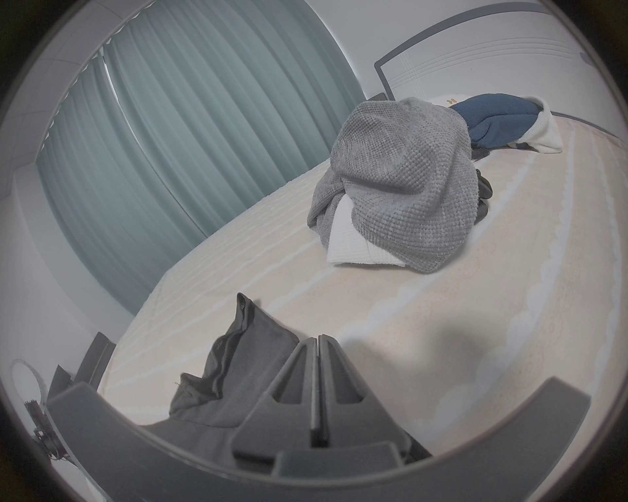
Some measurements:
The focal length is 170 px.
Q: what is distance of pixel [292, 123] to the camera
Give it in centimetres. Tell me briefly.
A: The camera is separated from pixel [292, 123] by 103.8 centimeters.
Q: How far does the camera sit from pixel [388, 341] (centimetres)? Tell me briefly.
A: The distance from the camera to pixel [388, 341] is 9.9 centimeters.
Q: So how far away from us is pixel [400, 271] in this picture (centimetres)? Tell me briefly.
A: The camera sees pixel [400, 271] at a depth of 13.5 centimeters.
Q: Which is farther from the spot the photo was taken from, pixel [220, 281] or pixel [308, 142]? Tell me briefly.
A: Of pixel [220, 281] and pixel [308, 142], the more remote from the camera is pixel [308, 142].
